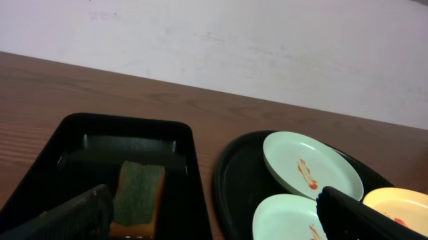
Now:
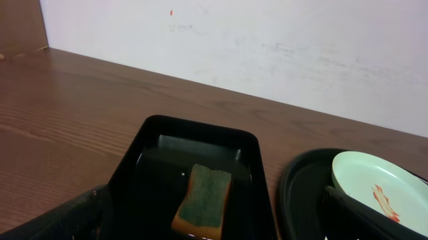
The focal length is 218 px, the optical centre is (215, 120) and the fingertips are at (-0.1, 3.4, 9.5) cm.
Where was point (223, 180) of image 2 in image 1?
[155, 174]
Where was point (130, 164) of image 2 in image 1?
[47, 170]
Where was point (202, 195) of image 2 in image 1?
[132, 192]
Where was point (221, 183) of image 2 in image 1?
[153, 178]
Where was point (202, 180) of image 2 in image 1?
[132, 177]
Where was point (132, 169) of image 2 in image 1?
[50, 175]
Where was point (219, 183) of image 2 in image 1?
[151, 177]
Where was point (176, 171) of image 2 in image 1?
[106, 170]
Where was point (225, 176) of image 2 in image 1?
[158, 169]
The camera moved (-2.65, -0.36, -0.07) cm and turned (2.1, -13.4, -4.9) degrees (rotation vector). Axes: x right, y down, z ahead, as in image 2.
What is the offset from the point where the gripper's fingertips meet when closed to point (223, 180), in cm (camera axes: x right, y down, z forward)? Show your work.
Same point in image 1: (155, 174)
Lens distortion: small
With the camera's turn undone = (155, 174) rotated by (-2.1, 13.4, 4.9) degrees = (203, 177)
Shift in x = 203 - 223 = -20 px
Pixels from centre = 203 - 215 = -12 px
Depth = (focal length * move right - pixels from centre * move ahead) / shift = (218 * (-2.65) - (-12) * (-0.07)) / (-20) = (-577.7 - 0.84) / (-20) = -578.54 / (-20) = 28.9 cm
Right of the camera = (x - centre x) * depth / focal length = (223 - 215) * 28.9 / 218 = 1.1 cm
Down from the camera = (y - centre y) * depth / focal length = (180 - 120) * 28.9 / 218 = 8.0 cm
Offset = (right, down, depth) - fingertips = (1.1, 8.0, 28.9) - (-0.1, 3.4, 9.5) = (1.2, 4.6, 19.4) cm
Between the fingers? no
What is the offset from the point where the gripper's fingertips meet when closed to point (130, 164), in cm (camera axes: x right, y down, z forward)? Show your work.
Same point in image 1: (47, 170)
Lens distortion: small, but the parallax is too slight for a reliable depth
Estimated depth ~ 29.6 cm
Right of the camera = (x - centre x) * depth / focal length = (130 - 215) * 29.6 / 218 = -11.5 cm
Down from the camera = (y - centre y) * depth / focal length = (164 - 120) * 29.6 / 218 = 6.0 cm
Offset = (right, down, depth) - fingertips = (-11.5, 6.0, 29.6) - (-0.1, 3.4, 9.5) = (-11.4, 2.6, 20.1) cm
Between the fingers? no
